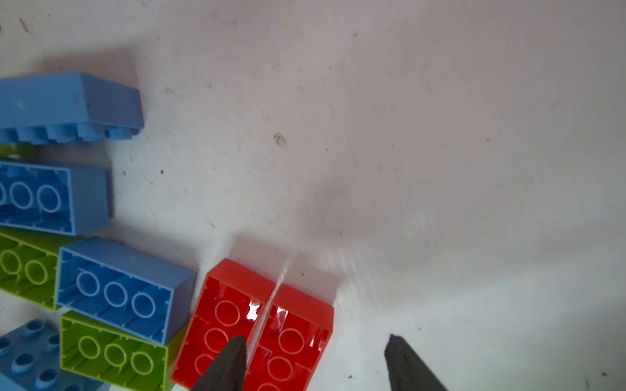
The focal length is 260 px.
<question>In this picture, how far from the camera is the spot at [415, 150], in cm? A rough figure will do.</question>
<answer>Around 12 cm</answer>
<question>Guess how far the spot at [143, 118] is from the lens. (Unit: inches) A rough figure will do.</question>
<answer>Around 5 in</answer>
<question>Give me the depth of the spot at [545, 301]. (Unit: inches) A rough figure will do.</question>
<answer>Around 5 in</answer>
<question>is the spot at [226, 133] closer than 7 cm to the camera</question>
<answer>No</answer>
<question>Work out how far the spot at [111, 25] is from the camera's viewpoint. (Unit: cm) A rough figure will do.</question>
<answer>Around 13 cm</answer>
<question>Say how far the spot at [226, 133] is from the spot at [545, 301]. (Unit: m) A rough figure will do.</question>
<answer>Around 0.18 m</answer>
